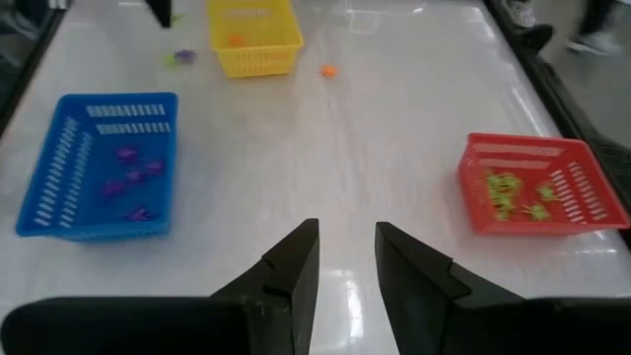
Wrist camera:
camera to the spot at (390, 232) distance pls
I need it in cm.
9.4 cm
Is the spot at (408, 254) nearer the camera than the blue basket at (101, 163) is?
yes
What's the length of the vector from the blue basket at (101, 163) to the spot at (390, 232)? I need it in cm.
36.1 cm
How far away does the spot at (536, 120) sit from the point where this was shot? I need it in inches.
18.8 in
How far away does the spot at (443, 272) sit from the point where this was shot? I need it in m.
0.068 m
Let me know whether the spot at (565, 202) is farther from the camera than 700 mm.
no
